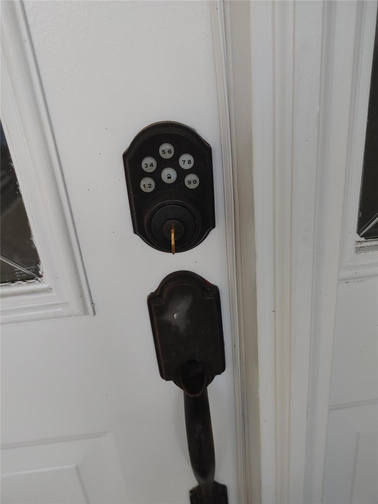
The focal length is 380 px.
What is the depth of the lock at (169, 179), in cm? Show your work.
Edges: (169, 121), (169, 253)
True size: about 11.7 cm
Apparent size = 253 - 121 = 132 px
Depth = focal length * true size / apparent size = 380 * 11.7 / 132 = 33.7 cm
